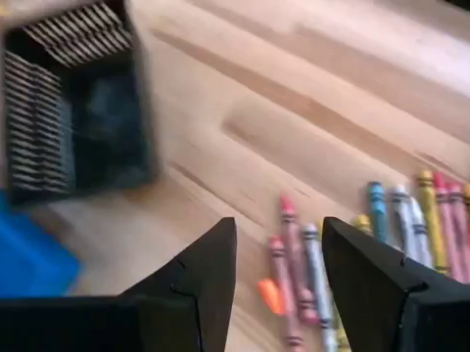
> Is the blue basket located at x=0, y=259 further left than the gripper is? Return a boolean.
true
> Straight-line distance, gripper fingertips to the black basket located at x=78, y=132?
approximately 0.248 meters
> Does the TCP fall short of the blue basket located at x=0, y=259 after 0.2 meters along its heading? Return a boolean.
false
> Relative to the claw's center line in the wrist camera, how far up or down is the blue basket located at x=0, y=259?
0.107 meters down
